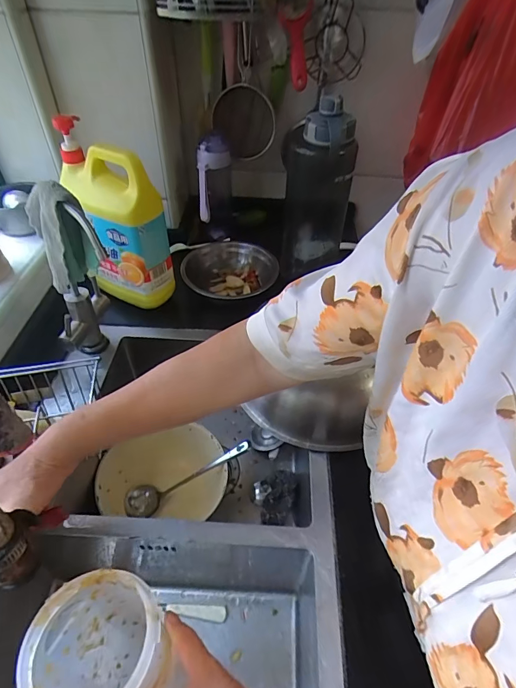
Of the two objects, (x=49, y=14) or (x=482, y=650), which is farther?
(x=49, y=14)

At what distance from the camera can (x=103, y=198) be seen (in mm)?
614

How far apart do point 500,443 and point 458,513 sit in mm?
66

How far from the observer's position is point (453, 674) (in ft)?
0.885

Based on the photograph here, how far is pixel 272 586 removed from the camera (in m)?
0.595

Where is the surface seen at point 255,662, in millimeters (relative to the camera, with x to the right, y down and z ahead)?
(-4, 443, 547)

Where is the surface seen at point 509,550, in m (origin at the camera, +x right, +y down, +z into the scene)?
(0.155, 0.127, 0.243)

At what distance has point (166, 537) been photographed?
465 mm

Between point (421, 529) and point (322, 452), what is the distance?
0.243 metres

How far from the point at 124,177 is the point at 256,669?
0.736 meters

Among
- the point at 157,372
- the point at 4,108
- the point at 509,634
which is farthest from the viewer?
the point at 4,108

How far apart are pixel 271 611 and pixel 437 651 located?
37.3cm

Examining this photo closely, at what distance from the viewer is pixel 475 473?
0.273 m

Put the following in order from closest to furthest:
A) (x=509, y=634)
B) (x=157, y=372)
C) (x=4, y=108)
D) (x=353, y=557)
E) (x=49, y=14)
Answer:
(x=509, y=634)
(x=157, y=372)
(x=353, y=557)
(x=49, y=14)
(x=4, y=108)

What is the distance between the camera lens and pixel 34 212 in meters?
0.485

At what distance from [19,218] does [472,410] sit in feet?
2.575

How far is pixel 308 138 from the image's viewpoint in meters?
0.561

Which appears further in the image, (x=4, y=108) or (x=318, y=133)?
(x=4, y=108)

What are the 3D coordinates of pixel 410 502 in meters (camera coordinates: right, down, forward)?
(0.121, 0.127, 0.315)

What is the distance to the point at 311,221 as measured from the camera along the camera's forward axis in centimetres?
82.6

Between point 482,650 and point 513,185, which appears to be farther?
point 482,650

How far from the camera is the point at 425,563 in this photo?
0.299 metres

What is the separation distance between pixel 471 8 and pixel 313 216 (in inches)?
15.74
